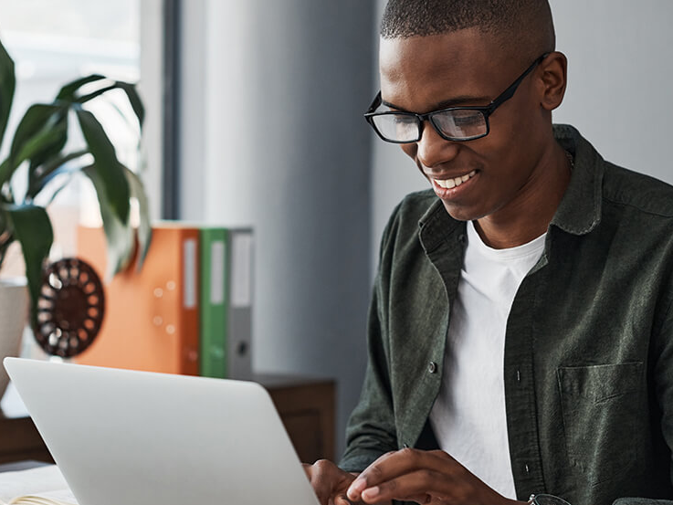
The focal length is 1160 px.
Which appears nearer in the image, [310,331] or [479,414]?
[479,414]

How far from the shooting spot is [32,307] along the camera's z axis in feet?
7.40

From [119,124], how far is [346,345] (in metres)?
0.87

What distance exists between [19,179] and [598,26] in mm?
1479

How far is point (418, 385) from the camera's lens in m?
1.65

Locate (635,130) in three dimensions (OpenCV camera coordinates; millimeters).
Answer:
(591, -242, 2297)

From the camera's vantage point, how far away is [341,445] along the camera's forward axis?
113 inches

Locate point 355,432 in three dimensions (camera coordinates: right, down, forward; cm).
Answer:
(3, 27, 175)

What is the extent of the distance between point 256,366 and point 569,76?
1090 mm

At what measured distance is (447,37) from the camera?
4.67ft

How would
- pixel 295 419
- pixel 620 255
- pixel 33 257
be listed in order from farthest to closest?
1. pixel 295 419
2. pixel 33 257
3. pixel 620 255

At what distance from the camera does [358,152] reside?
284 centimetres

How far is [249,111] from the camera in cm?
286

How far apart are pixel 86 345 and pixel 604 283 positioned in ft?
4.32

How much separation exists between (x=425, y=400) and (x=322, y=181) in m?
1.26

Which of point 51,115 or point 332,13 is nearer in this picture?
point 51,115

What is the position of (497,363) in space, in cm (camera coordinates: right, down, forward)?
(22, 15, 159)

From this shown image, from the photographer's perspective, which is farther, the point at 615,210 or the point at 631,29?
the point at 631,29

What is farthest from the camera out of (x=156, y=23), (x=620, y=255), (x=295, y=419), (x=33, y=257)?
(x=156, y=23)

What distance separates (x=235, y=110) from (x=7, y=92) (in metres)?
0.75

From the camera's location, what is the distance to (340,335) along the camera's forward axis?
2859 mm

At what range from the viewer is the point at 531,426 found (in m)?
1.53

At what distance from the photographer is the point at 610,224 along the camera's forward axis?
152 centimetres
